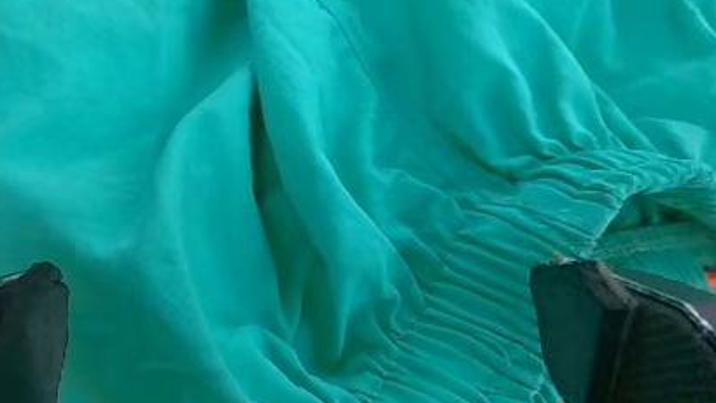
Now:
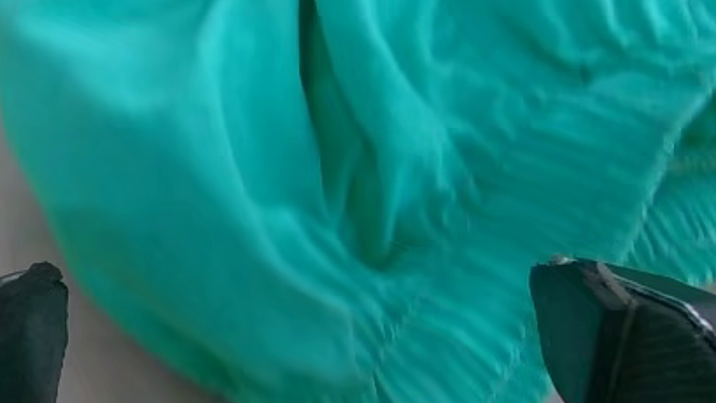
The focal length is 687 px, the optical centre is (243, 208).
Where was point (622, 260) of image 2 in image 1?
hidden
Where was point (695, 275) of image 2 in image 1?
hidden
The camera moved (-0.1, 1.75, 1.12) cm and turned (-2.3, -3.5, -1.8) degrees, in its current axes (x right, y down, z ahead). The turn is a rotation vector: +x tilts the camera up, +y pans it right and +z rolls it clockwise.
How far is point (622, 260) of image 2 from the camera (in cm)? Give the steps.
Same point in image 1: hidden, so can't triangulate
Estimated depth ≈ 11.6 cm
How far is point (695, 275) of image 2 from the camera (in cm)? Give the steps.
Same point in image 1: hidden, so can't triangulate
Estimated depth ≈ 13.6 cm
